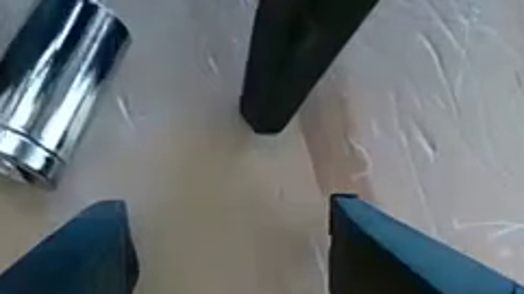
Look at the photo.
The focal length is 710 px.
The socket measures 1.6 cm across.
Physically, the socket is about 2.9 cm in length.
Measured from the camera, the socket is 10.3 cm away.
